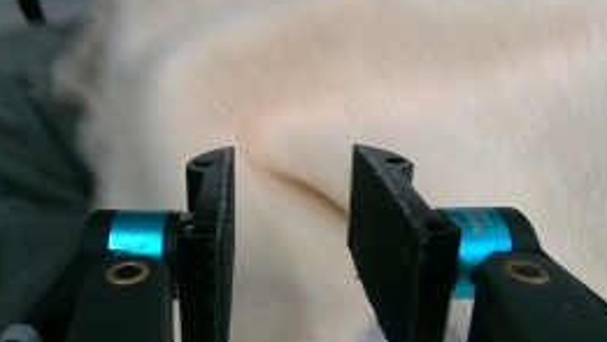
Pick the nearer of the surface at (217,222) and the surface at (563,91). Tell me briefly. The surface at (217,222).
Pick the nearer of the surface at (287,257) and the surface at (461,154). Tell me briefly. The surface at (287,257).
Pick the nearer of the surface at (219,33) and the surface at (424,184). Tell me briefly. The surface at (424,184).
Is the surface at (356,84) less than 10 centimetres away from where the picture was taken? no
